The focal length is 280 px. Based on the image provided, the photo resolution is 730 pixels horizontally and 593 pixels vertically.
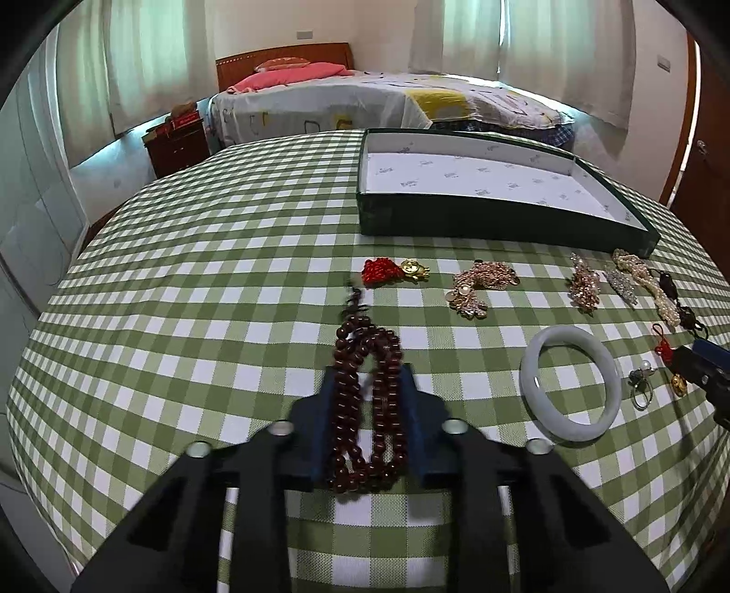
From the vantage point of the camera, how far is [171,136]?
4.295 ft

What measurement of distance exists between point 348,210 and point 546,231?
170 mm

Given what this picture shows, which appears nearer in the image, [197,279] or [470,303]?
[470,303]

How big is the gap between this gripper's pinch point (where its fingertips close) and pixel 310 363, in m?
0.030

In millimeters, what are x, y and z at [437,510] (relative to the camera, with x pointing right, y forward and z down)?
(27, 88, 82)

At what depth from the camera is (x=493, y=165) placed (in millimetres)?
316

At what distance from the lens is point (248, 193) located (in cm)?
27.4

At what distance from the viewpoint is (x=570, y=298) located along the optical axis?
0.526ft

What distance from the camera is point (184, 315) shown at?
0.159 metres

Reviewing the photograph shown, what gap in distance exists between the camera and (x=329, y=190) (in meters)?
0.263

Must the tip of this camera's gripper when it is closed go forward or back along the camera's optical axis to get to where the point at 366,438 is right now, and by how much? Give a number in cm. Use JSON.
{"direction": "back", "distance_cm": 2.0}

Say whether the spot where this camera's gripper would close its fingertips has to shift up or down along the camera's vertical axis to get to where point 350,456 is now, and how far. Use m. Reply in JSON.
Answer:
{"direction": "down", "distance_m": 0.025}

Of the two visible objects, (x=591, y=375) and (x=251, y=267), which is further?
(x=251, y=267)

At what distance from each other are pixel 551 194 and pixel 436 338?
0.273 metres

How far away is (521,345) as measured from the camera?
139 millimetres

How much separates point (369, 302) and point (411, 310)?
0.025m

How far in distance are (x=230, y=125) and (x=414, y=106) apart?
1.449 metres

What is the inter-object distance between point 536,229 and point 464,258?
7.3 centimetres

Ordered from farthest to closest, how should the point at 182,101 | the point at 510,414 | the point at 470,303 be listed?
the point at 182,101 → the point at 470,303 → the point at 510,414

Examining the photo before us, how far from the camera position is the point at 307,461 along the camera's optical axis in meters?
0.066

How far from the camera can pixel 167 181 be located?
360mm

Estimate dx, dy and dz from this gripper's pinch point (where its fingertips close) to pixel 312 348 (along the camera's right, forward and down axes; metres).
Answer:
(-0.029, 0.012, -0.012)

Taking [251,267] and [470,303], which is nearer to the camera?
[470,303]

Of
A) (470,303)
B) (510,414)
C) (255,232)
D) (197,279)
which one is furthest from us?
(255,232)

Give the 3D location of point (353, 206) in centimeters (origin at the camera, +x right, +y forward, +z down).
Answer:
(-1.4, 23.9, -8.8)

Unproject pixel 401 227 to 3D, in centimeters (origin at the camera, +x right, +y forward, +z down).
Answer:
(2.4, 19.8, -5.7)

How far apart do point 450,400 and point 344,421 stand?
0.050 metres
